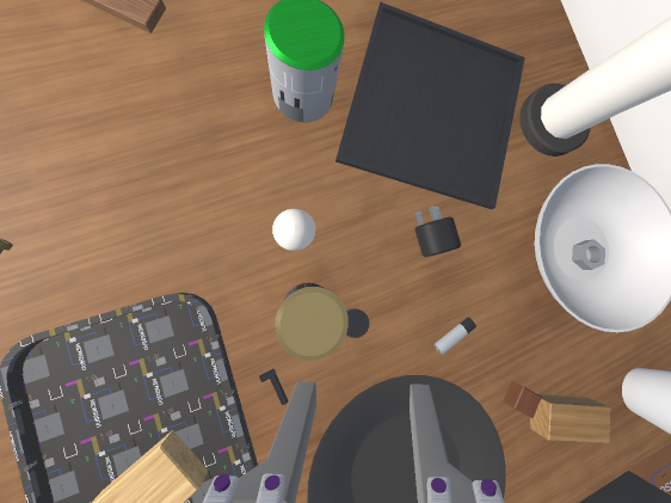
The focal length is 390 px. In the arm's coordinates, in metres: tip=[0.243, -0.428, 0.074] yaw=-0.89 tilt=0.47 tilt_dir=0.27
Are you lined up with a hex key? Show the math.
Hex key: at (275, 384)
Where the gripper would land: (336, 344)
Offset right in the picture ~ -0.047 m
Offset up in the picture ~ -0.060 m
Picture right, in the arm's axes = (cos(yaw), sin(yaw)) = (cos(-0.89), sin(-0.89)) = (0.629, -0.777)
Picture up, in the arm's axes = (-sin(yaw), cos(yaw)) = (0.777, 0.629)
Move = offset right * picture right + offset up * picture up = -0.047 * (0.629, -0.777) + (-0.060) * (0.777, 0.629) = (-0.076, -0.001) m
Target = tip + move = (0.243, -0.428) + (-0.076, -0.001) = (0.167, -0.429) m
Distance to move = sqrt((-0.076)**2 + (-0.001)**2) = 0.076 m
Lined up (within 0.02 m)? 0.076 >= 0.02, so no
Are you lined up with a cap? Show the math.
Cap: at (357, 323)
Where the gripper would land: (336, 344)
Offset right in the picture ~ 0.034 m
Offset up in the picture ~ 0.001 m
Picture right, in the arm's axes = (cos(yaw), sin(yaw)) = (cos(-0.89), sin(-0.89)) = (0.629, -0.777)
Picture up, in the arm's axes = (-sin(yaw), cos(yaw)) = (0.777, 0.629)
Move = offset right * picture right + offset up * picture up = 0.034 * (0.629, -0.777) + 0.001 * (0.777, 0.629) = (0.022, -0.026) m
Target = tip + move = (0.243, -0.428) + (0.022, -0.026) = (0.265, -0.454) m
Distance to move = sqrt(0.022**2 + (-0.026)**2) = 0.034 m
Lined up (within 0.02 m)? 0.034 >= 0.02, so no
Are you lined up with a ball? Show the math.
Ball: at (294, 229)
Where the gripper would land: (336, 344)
Offset right in the picture ~ -0.035 m
Offset up in the picture ~ 0.092 m
Picture right, in the arm's axes = (cos(yaw), sin(yaw)) = (cos(-0.89), sin(-0.89)) = (0.629, -0.777)
Picture up, in the arm's axes = (-sin(yaw), cos(yaw)) = (0.777, 0.629)
Move = offset right * picture right + offset up * picture up = -0.035 * (0.629, -0.777) + 0.092 * (0.777, 0.629) = (0.049, 0.085) m
Target = tip + move = (0.243, -0.428) + (0.049, 0.085) = (0.292, -0.343) m
Distance to move = sqrt(0.049**2 + 0.085**2) = 0.098 m
Lined up (within 0.02 m)? 0.098 >= 0.02, so no
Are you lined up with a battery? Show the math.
Battery: at (455, 336)
Where the gripper would land: (336, 344)
Offset right in the picture ~ 0.142 m
Offset up in the picture ~ -0.014 m, after correcting for the viewing angle (in raw pixels, the point is above the landing spot)
Picture right, in the arm's axes = (cos(yaw), sin(yaw)) = (cos(-0.89), sin(-0.89)) = (0.629, -0.777)
Picture up, in the arm's axes = (-sin(yaw), cos(yaw)) = (0.777, 0.629)
Move = offset right * picture right + offset up * picture up = 0.142 * (0.629, -0.777) + (-0.014) * (0.777, 0.629) = (0.078, -0.119) m
Target = tip + move = (0.243, -0.428) + (0.078, -0.119) = (0.321, -0.547) m
Distance to move = sqrt(0.078**2 + (-0.119)**2) = 0.142 m
Lined up (within 0.02 m)? 0.142 >= 0.02, so no
